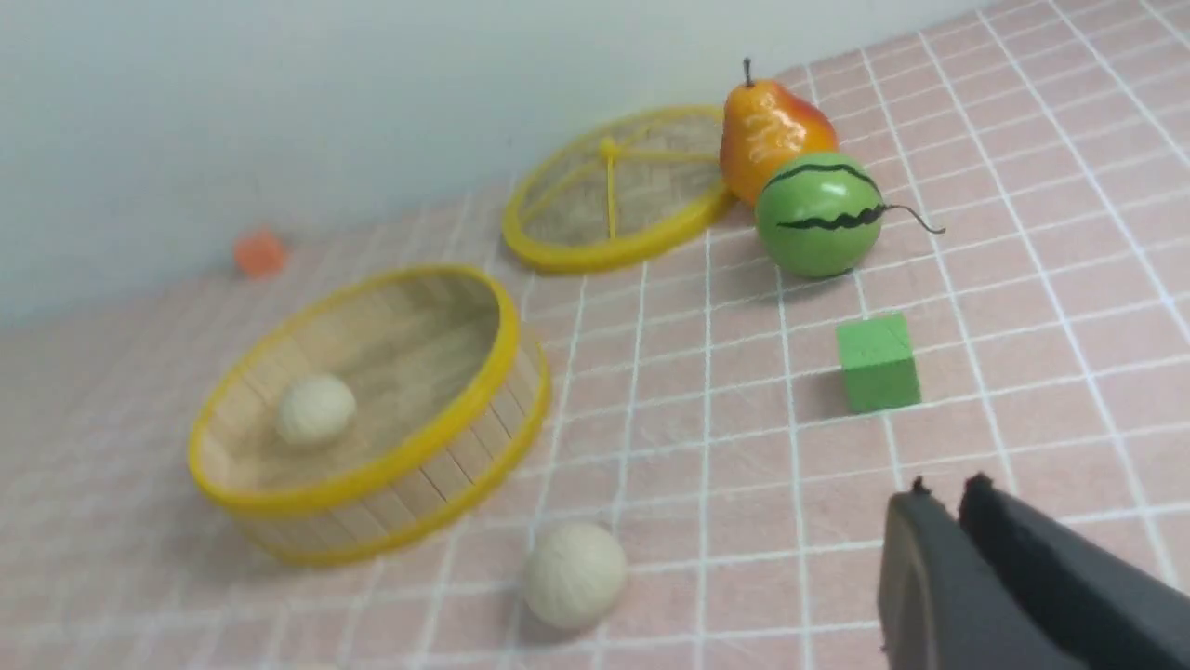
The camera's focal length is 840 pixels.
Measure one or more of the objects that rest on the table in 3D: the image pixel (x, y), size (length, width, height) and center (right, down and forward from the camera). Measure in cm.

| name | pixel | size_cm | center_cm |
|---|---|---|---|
| green cube | [877, 356] | [3.5, 3.5, 3.2] | [14.9, 1.8, 43.8] |

